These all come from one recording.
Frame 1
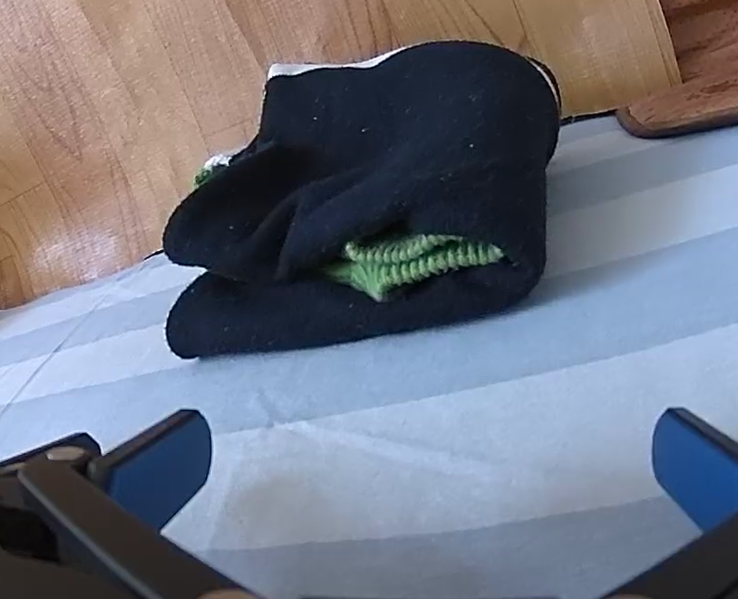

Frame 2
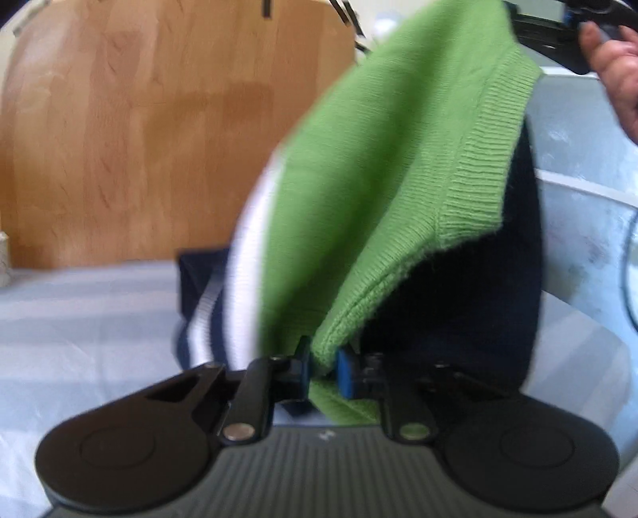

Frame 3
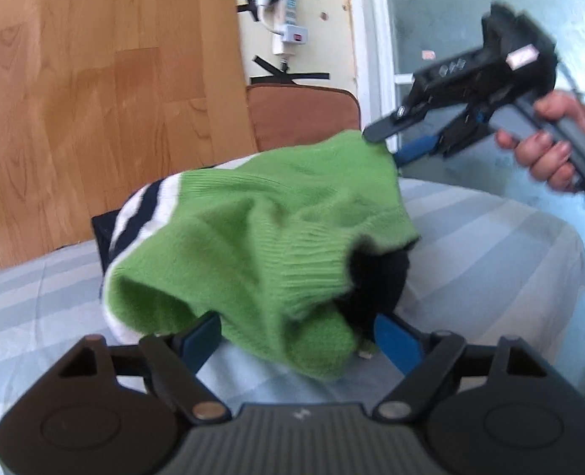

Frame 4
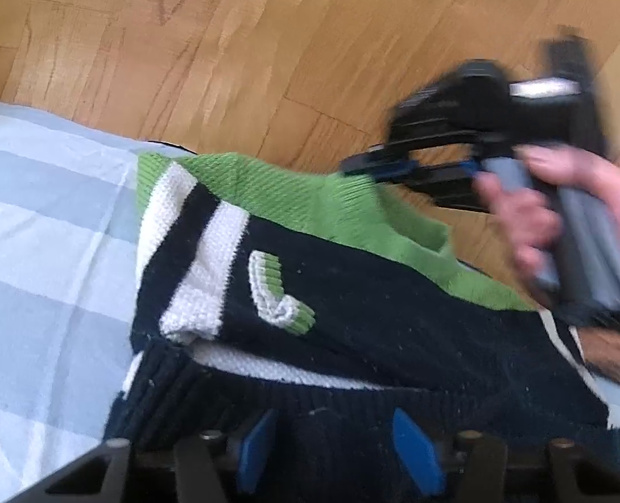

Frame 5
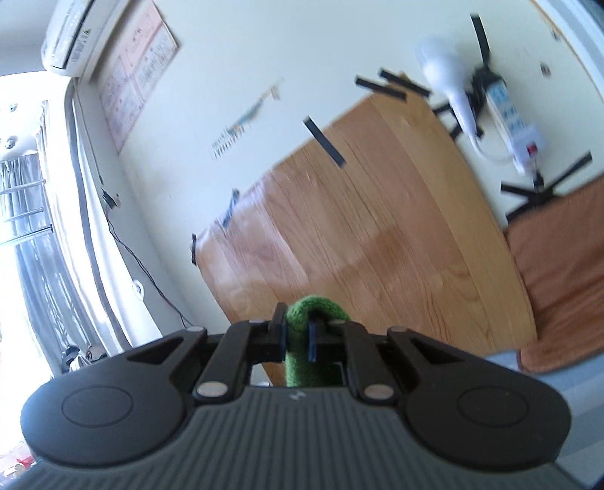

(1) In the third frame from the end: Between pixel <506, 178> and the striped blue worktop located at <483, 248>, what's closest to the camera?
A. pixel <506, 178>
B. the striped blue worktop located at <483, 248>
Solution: B
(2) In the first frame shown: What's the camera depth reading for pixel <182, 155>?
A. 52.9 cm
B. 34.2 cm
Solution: A
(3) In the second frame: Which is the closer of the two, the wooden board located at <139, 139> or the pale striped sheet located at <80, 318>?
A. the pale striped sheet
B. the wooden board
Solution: A
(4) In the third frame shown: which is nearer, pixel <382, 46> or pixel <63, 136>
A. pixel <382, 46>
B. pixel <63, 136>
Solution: B
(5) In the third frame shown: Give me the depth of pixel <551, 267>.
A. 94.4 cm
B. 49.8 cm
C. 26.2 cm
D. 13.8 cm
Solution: C
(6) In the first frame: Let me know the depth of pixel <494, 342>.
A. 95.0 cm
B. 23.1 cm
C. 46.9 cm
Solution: B
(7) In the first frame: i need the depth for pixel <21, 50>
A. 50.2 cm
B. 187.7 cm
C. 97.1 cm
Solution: A
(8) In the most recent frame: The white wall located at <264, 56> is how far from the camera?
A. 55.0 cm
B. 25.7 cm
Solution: A
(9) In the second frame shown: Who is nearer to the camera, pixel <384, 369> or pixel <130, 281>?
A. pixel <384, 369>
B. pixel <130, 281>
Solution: A
